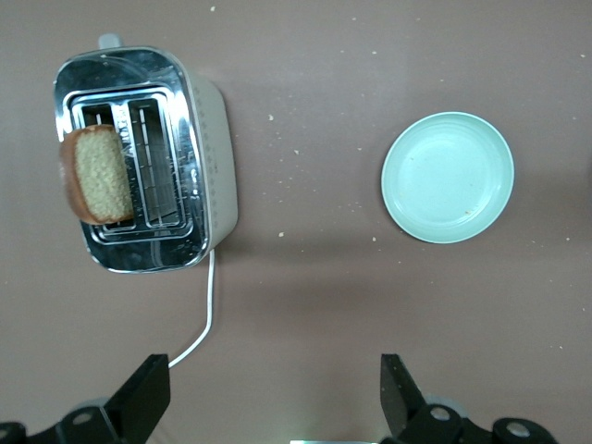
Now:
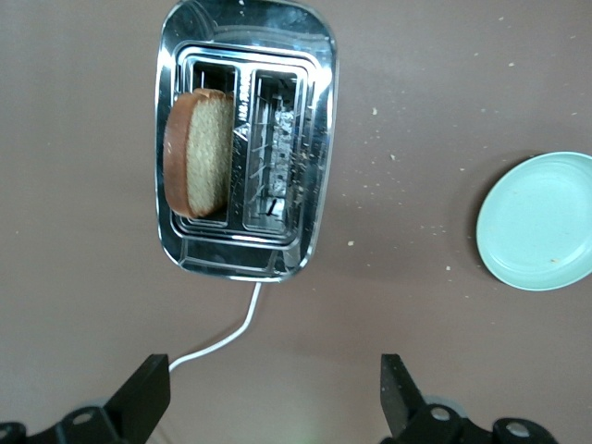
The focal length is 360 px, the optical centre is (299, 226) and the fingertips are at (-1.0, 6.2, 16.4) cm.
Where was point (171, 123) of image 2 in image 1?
[62, 153]
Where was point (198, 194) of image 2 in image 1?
[101, 205]
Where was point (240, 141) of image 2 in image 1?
[128, 158]
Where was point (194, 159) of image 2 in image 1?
[89, 177]
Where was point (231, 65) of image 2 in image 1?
[108, 103]
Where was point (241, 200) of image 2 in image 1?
[141, 204]
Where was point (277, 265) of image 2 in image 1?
[182, 252]
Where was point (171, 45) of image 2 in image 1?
[61, 99]
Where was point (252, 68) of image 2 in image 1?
[123, 102]
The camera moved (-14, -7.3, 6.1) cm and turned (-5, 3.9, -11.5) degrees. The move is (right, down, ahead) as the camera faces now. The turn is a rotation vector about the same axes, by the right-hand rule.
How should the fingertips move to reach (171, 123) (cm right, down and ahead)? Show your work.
Same point in image 1: (62, 153)
Lens distortion: small
With the camera's turn undone = (62, 153) rotated by (5, -3.9, 11.5) degrees = (42, 63)
Parallax in x = 42 - 171 = -129 px
Pixels from centre = 42 - 299 = -257 px
Depth = (focal length · move right - pixels from centre · move ahead) / parallax = (360 · (-14) - (-257) · 6.1) / (-129) = (-5040 - (-1567.7)) / (-129) = -3472.3 / (-129) = 26.9 cm
Right of the camera = (x - centre x) · depth / focal length = (171 - 299) · 26.9 / 360 = -9.6 cm
Down from the camera = (y - centre y) · depth / focal length = (123 - 226) · 26.9 / 360 = -7.7 cm
Offset = (right, down, depth) - fingertips = (-9.6, -7.7, 26.9) - (-1.0, 6.2, 16.4) = (-8.6, -13.9, 10.5) cm
Between the fingers? no
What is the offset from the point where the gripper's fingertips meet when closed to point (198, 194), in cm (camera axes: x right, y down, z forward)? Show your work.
Same point in image 1: (101, 205)
Lens distortion: small
With the camera's turn undone = (101, 205) rotated by (5, -3.9, 11.5) degrees = (77, 128)
Parallax in x = 77 - 198 = -121 px
Pixels from centre = 77 - 299 = -222 px
Depth = (focal length · move right - pixels from centre · move ahead) / parallax = (360 · (-14) - (-222) · 6.1) / (-121) = (-5040 - (-1354.2)) / (-121) = -3685.8 / (-121) = 30.5 cm
Right of the camera = (x - centre x) · depth / focal length = (198 - 299) · 30.5 / 360 = -8.6 cm
Down from the camera = (y - centre y) · depth / focal length = (194 - 226) · 30.5 / 360 = -2.7 cm
Offset = (right, down, depth) - fingertips = (-8.6, -2.7, 30.5) - (-1.0, 6.2, 16.4) = (-7.6, -8.9, 14.1) cm
Between the fingers? no
